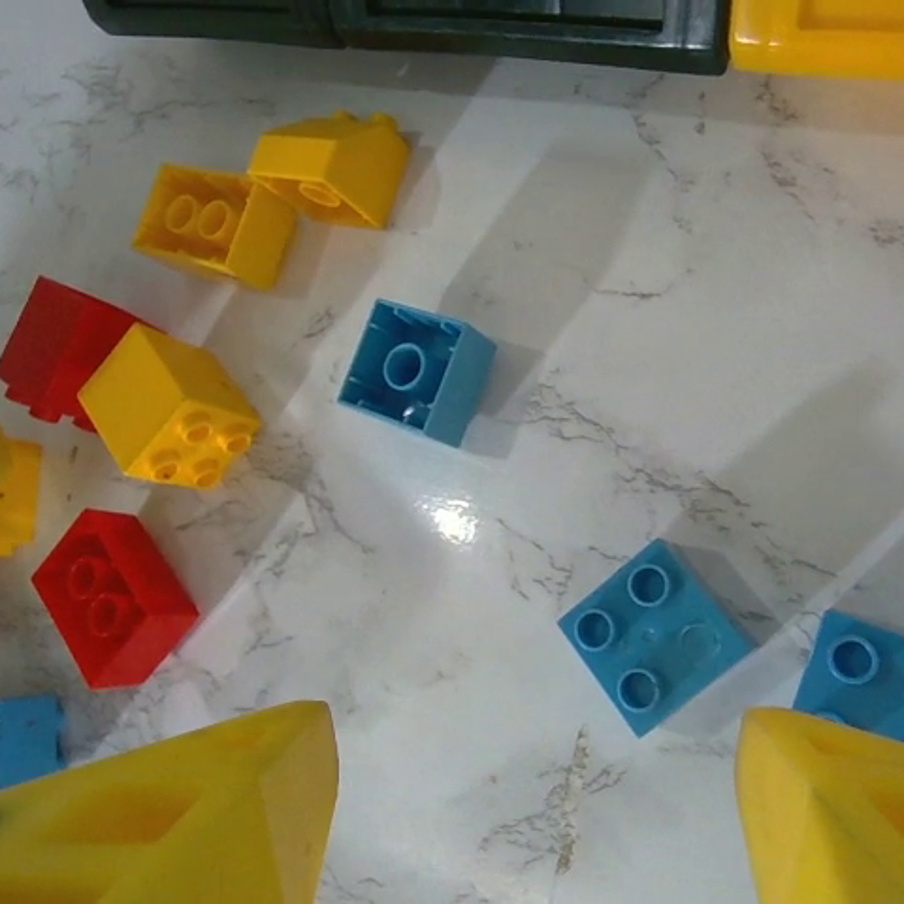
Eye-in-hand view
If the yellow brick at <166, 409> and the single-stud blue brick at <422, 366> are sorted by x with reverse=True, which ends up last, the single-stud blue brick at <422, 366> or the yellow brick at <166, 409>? the yellow brick
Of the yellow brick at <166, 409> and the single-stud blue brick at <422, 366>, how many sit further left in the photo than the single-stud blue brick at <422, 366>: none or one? one
